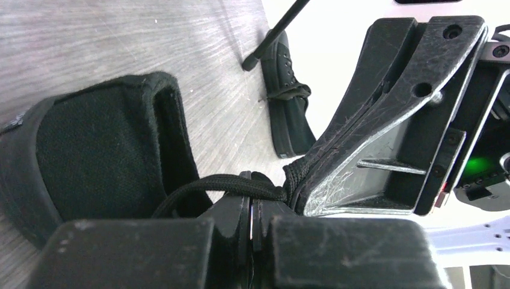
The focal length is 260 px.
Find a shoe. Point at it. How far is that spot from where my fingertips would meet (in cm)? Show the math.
Where the fingertips would meet: pixel (249, 177), depth ≈ 14.9 cm
Shoe: pixel (289, 93), depth ≈ 43.2 cm
Forward = object depth − fingertip depth = 43.2 − 14.9 = 28.3 cm
Right of the fingertips ≈ 6.1 cm
Down from the fingertips ≈ -10.5 cm
Distance = √(forward² + right² + down²) = √(28.3² + 6.1² + (-10.5)²) = 30.8 cm
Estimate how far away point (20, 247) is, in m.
0.106
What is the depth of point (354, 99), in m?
0.132
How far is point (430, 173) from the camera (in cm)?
13.7
